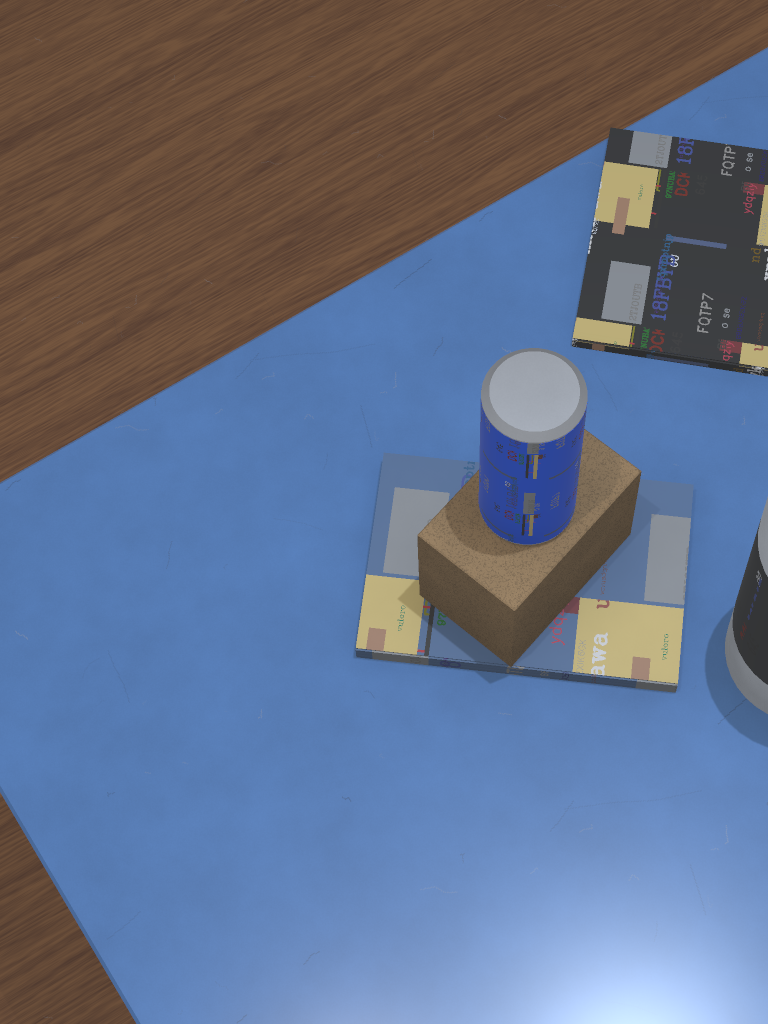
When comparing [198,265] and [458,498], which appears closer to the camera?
[458,498]

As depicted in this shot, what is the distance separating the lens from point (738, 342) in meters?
1.365

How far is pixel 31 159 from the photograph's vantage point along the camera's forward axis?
8.075 ft

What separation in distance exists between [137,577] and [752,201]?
0.454 metres

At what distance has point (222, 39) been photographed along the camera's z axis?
2.520 m

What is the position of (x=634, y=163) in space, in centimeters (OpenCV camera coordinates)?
(16.0, -22.2, 142.0)

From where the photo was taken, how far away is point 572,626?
1.287 metres

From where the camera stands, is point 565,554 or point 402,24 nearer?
point 565,554

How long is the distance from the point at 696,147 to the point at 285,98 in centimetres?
112.9

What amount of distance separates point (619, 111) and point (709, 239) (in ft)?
3.624

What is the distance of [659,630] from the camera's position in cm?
128.5

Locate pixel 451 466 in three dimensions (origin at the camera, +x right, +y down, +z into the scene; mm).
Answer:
(40, -27, 1332)

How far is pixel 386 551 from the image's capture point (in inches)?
51.58

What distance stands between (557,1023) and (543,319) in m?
0.436

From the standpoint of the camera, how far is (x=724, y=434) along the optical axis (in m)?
1.349

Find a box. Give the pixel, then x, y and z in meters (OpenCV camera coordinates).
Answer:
(519, 576), at (0.073, 0.035, 1.206)

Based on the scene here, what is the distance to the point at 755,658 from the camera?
1227 millimetres

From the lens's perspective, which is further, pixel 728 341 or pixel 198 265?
pixel 198 265
